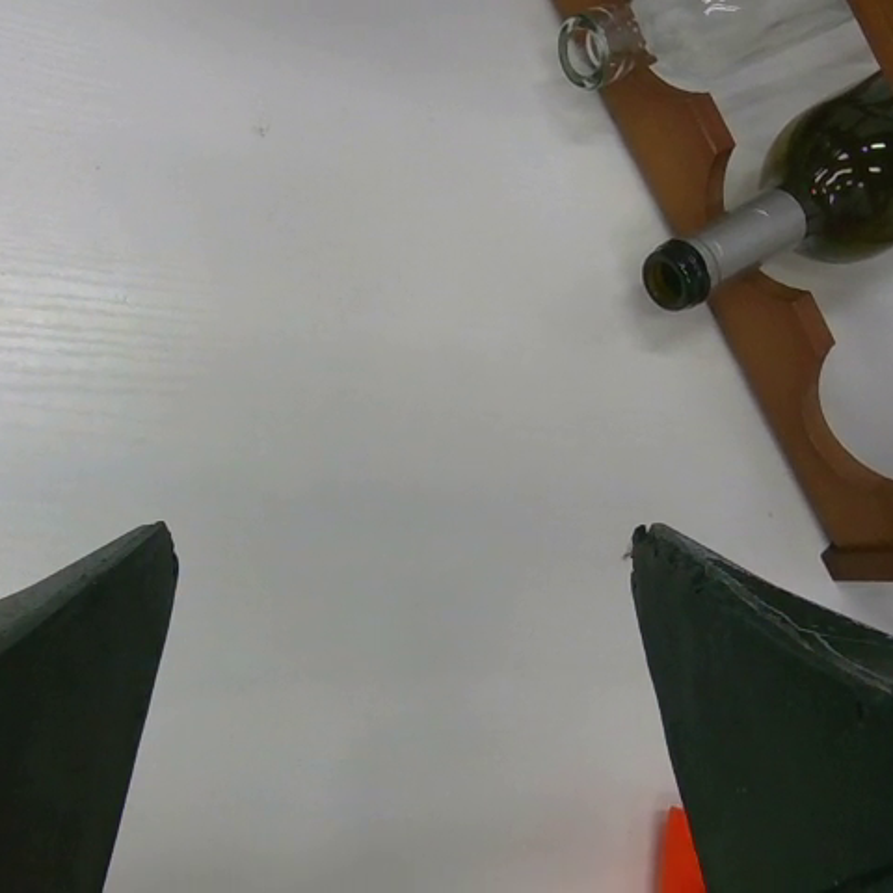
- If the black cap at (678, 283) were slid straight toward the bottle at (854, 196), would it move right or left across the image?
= right
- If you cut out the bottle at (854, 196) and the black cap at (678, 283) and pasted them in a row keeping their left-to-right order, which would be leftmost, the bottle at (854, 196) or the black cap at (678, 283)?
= the black cap
